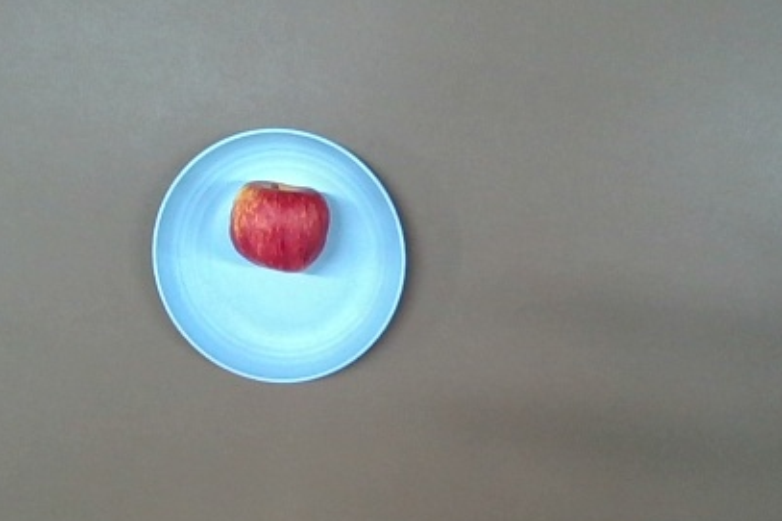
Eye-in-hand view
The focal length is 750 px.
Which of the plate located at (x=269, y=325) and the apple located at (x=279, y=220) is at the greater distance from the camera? Given the plate located at (x=269, y=325) and the apple located at (x=279, y=220), the farther one from the lens is the plate.
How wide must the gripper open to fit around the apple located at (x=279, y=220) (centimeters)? The real width of the apple located at (x=279, y=220) is roughly 6.8 centimeters.
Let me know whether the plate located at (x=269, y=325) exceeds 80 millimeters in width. Yes.
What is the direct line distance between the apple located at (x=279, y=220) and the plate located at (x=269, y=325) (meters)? Going straight from the apple located at (x=279, y=220) to the plate located at (x=269, y=325) covers 0.113 meters.
